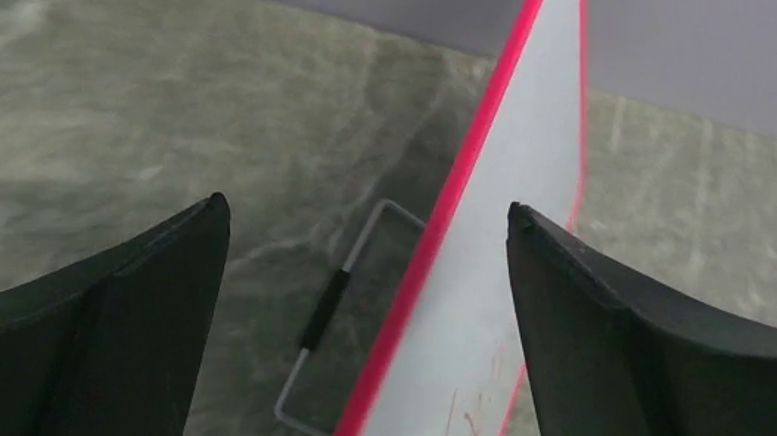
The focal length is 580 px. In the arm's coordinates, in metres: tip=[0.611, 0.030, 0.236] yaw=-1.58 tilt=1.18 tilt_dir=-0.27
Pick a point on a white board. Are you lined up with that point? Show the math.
White board: pixel (417, 433)
Where the gripper would land, going straight down: (176, 247)
Gap right in the picture ≈ 0.062 m
Gap up in the picture ≈ -0.073 m
Picture right, in the arm's axes = (cos(yaw), sin(yaw)) = (cos(-1.58), sin(-1.58)) = (-0.009, -1.000)
Picture up, in the arm's axes = (-sin(yaw), cos(yaw)) = (1.000, -0.009)
Move = gap right × picture right + gap up × picture up = 0.062 × (-0.009, -1.000) + (-0.073) × (1.000, -0.009) = (-0.074, -0.061) m
Goal = tip + move = (0.611, 0.030) + (-0.074, -0.061) = (0.537, -0.031) m
Distance to move = √((-0.074)² + (-0.061)²) = 0.096 m
Lined up (within 0.02 m)? 0.096 ≥ 0.02, so no
